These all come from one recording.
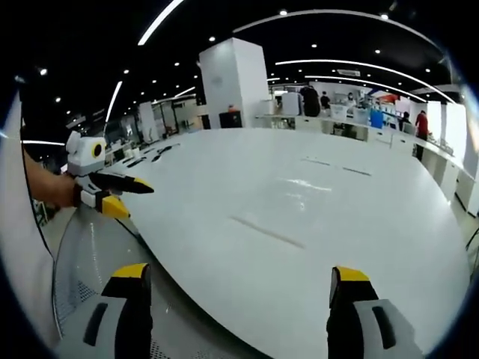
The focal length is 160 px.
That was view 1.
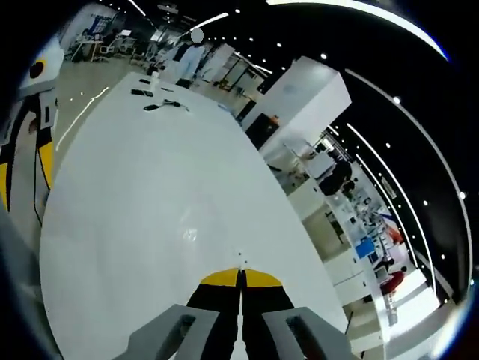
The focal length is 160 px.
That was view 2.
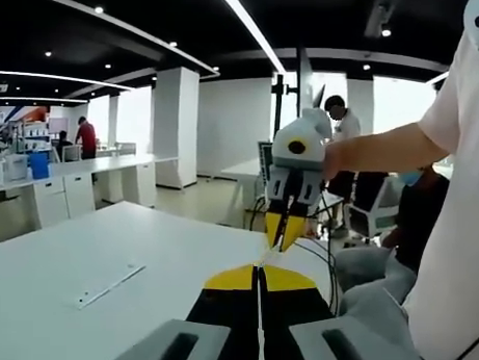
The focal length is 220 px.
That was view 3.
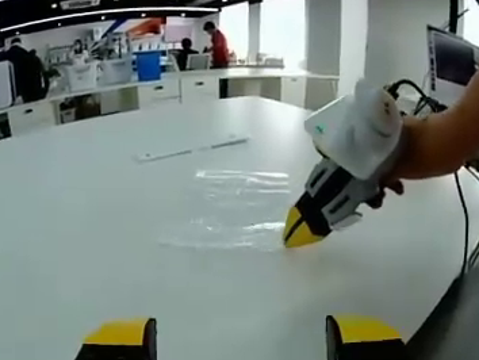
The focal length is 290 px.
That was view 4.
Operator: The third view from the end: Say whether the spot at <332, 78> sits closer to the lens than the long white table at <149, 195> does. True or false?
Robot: false
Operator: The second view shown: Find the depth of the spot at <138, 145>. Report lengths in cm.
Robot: 49.1
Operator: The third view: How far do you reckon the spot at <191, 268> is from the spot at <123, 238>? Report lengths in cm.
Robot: 37.1
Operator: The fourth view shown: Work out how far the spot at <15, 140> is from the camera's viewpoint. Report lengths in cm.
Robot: 81.4
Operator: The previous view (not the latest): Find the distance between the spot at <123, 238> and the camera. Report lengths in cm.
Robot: 82.3
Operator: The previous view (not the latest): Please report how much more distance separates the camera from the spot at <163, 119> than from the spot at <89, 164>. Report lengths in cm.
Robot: 165.3
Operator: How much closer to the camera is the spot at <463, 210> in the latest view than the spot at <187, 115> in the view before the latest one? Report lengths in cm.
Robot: 418.1
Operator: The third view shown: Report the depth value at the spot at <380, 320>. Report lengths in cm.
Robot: 28.1
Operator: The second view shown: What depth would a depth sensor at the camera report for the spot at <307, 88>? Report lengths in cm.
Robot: 211.5
